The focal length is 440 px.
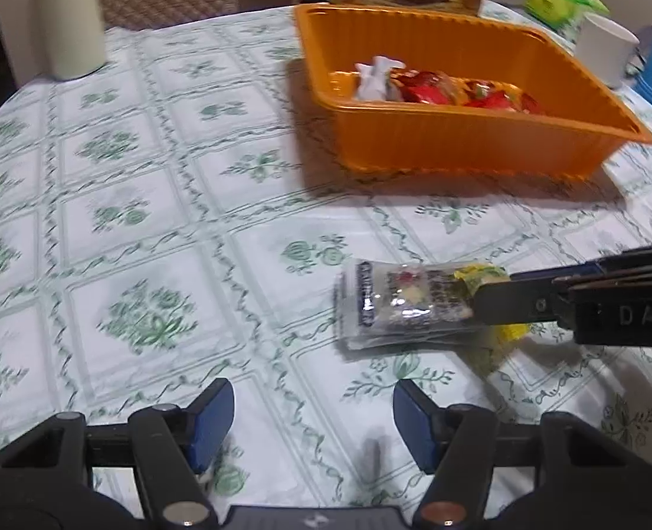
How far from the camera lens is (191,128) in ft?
1.08

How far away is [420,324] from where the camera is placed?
0.679ft

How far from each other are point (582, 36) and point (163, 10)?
0.94 meters

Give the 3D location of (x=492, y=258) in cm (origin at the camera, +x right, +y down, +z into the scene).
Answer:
(10.5, -0.4, 26.4)

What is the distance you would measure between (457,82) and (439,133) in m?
0.19

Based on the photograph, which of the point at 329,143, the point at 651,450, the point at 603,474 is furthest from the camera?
the point at 329,143

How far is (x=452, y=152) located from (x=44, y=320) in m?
0.28

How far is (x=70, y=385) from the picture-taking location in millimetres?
190

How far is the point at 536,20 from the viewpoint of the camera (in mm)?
668

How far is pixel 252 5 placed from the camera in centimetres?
114.9

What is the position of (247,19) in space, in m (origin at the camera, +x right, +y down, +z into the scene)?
(-0.099, -0.319, 0.501)

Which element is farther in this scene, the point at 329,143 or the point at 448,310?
the point at 329,143

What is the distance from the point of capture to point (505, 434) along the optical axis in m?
0.09

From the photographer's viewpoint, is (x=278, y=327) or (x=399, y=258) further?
(x=399, y=258)

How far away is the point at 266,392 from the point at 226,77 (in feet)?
1.03

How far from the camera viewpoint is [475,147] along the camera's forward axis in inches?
11.38

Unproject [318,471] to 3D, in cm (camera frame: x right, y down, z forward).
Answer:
(-0.3, 9.0, 17.7)

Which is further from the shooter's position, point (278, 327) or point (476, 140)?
point (476, 140)

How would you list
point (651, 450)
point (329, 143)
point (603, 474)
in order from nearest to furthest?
1. point (603, 474)
2. point (651, 450)
3. point (329, 143)

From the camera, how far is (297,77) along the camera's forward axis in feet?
1.29

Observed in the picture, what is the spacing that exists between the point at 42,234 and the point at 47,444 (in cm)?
22.7

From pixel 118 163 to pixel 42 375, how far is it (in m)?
0.17

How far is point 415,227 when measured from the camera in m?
0.27
